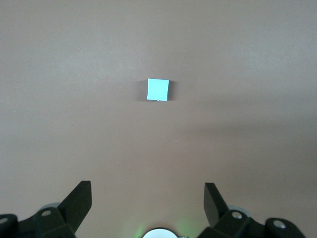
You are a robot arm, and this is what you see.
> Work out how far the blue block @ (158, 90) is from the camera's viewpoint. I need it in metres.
0.564m
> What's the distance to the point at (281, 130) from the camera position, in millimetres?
621mm
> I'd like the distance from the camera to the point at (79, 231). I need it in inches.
28.6in
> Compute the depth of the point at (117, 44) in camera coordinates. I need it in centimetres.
58.5cm
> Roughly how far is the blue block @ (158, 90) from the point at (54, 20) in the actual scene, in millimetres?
383mm
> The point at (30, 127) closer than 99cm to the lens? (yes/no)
yes
